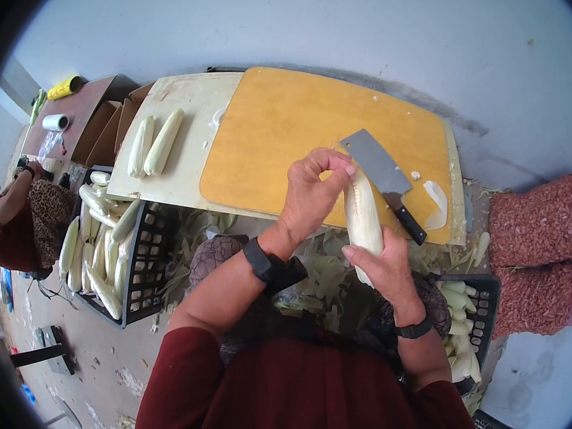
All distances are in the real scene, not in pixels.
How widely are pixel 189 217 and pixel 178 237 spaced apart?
88 millimetres

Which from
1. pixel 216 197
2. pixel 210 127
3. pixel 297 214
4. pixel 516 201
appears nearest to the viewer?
pixel 297 214

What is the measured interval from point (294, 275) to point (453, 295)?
22.08 inches

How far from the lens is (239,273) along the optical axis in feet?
0.836

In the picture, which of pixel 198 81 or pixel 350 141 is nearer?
pixel 350 141

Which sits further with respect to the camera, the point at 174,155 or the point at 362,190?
the point at 174,155

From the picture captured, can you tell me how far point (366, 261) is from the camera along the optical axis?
10.29 inches

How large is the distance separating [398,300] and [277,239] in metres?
0.182

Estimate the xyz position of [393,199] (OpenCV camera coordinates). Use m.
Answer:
(0.226, -0.032, 0.422)

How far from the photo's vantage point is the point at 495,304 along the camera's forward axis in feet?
1.362

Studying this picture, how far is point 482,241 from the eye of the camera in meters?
0.674

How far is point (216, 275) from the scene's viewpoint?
0.858 feet

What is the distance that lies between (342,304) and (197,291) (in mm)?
565

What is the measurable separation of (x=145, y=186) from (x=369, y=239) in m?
0.493

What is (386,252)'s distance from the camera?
0.886ft

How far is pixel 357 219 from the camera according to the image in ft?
0.899

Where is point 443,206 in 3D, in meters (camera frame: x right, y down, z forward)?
(0.369, -0.020, 0.422)

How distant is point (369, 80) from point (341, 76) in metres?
0.080

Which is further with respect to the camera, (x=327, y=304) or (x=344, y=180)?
(x=327, y=304)

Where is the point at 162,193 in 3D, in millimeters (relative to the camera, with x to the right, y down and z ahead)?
(-284, -48, 446)

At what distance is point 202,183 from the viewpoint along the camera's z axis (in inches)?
16.87

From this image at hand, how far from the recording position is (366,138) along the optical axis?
46.4cm

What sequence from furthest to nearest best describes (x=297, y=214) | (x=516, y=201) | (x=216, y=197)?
1. (x=516, y=201)
2. (x=216, y=197)
3. (x=297, y=214)
